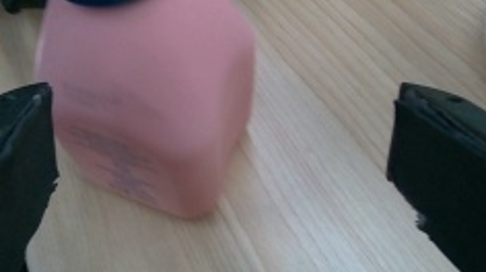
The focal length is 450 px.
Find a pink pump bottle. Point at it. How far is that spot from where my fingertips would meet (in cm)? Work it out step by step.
Where the fingertips would meet: at (218, 108), depth: about 11.2 cm
Pink pump bottle: at (145, 64), depth: about 12.7 cm
Forward = object depth - fingertip depth = 12.7 - 11.2 = 1.5 cm
Right of the fingertips: about -1.9 cm
Down from the fingertips: about -1.1 cm
Total distance = sqrt(forward^2 + right^2 + down^2) = sqrt(1.5^2 + (-1.9)^2 + (-1.1)^2) = 2.7 cm
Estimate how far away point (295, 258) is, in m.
0.180
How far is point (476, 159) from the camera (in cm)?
7.2
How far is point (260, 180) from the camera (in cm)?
20.2
